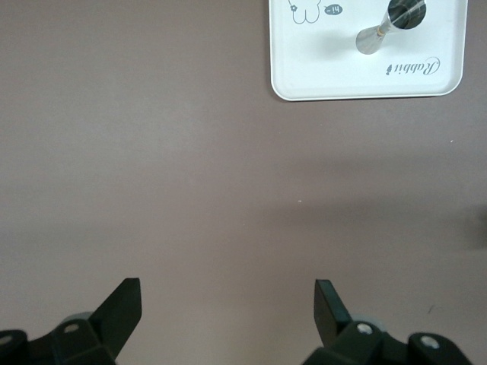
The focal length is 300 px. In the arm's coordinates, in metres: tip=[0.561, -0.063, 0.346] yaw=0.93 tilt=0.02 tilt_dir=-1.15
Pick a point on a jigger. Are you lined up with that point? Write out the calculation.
Jigger: at (405, 14)
Spot straight below the gripper: (242, 199)
Gap right in the picture ≈ 0.209 m
Gap up in the picture ≈ 0.247 m
Picture right, in the arm's axes = (cos(yaw), sin(yaw)) = (cos(0.93), sin(0.93)) = (0.598, 0.802)
Picture up, in the arm's axes = (-sin(yaw), cos(yaw)) = (-0.802, 0.598)
Move = gap right × picture right + gap up × picture up = 0.209 × (0.598, 0.802) + 0.247 × (-0.802, 0.598) = (-0.073, 0.315) m
New position = tip + move = (0.561, -0.063) + (-0.073, 0.315) = (0.488, 0.252) m
Length of the move = √((-0.073)² + 0.315²) = 0.323 m
Lined up (within 0.02 m)? 0.323 ≥ 0.02, so no
